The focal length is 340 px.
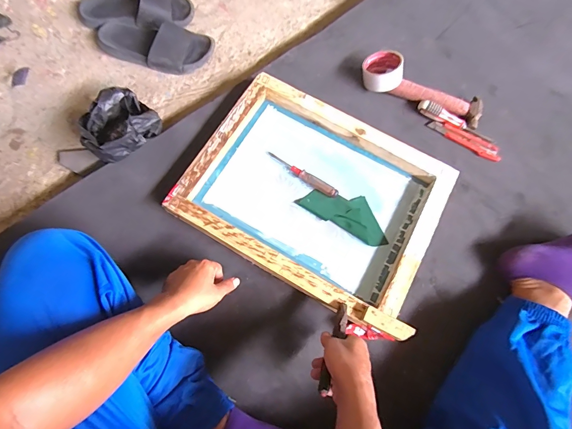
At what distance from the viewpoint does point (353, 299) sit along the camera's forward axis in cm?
62.1

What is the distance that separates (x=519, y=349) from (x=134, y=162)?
74.5cm

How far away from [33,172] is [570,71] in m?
1.21

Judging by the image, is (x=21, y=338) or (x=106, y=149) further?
(x=106, y=149)

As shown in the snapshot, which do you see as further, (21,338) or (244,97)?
(244,97)

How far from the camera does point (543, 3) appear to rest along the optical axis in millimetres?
897

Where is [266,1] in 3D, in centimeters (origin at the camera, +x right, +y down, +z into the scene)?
(-5.4, -56.2, 90.6)

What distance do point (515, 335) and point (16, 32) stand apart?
3.997 feet

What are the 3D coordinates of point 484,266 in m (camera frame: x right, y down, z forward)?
(0.380, 0.101, 0.710)

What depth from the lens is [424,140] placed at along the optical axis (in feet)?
2.59

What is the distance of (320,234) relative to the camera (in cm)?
69.4

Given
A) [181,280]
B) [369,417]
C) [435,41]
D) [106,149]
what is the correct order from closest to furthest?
[369,417] < [181,280] < [106,149] < [435,41]

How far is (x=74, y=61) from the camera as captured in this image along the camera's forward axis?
781 mm

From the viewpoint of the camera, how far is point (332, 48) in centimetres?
82.9

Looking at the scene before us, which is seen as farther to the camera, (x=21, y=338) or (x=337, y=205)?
(x=337, y=205)

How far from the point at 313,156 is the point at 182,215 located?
30.7 cm

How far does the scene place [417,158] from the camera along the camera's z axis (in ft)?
2.40

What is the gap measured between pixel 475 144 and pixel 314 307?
49.4 cm

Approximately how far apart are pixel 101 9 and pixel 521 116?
1.02 metres

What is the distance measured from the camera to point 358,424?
1.351 feet

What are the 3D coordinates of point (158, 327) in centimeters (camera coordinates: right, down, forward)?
(-18.2, 16.0, 47.3)

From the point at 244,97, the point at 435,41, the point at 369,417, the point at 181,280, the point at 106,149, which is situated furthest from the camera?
the point at 435,41

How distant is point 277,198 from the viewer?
2.337ft
